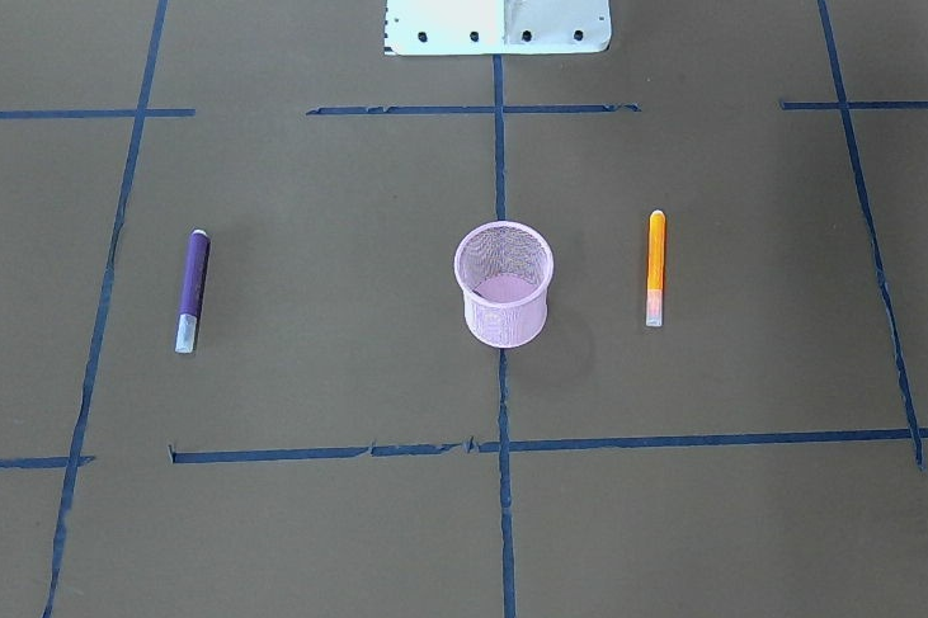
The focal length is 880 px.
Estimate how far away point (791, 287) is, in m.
0.920
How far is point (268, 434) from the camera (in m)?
0.829
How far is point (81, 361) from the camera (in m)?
0.851
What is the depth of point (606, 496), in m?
0.816
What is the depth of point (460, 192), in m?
0.948
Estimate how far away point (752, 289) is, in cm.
91.5
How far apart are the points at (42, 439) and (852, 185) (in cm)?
86.2
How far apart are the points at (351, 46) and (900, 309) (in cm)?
68.3
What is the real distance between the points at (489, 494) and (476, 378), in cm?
11.6
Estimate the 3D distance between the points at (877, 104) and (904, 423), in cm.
39.1
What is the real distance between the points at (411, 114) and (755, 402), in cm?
49.3
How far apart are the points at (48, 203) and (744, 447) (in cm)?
76.1
